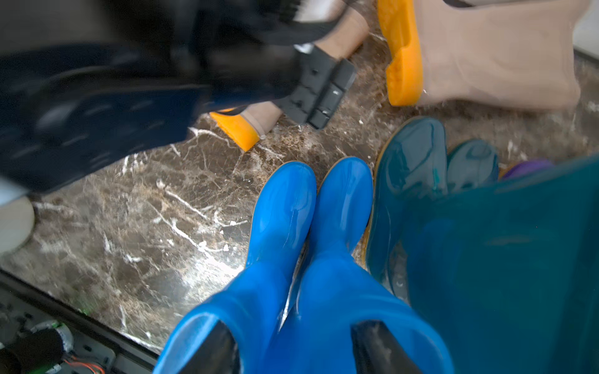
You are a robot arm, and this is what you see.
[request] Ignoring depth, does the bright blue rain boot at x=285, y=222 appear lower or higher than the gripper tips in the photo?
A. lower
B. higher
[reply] B
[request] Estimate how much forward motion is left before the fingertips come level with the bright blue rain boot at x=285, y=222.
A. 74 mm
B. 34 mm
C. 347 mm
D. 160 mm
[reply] D
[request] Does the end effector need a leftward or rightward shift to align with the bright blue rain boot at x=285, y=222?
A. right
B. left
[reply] B
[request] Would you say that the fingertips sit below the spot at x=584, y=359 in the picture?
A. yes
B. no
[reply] B
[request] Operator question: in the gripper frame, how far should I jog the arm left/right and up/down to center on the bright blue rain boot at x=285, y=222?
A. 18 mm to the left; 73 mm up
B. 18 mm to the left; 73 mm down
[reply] B
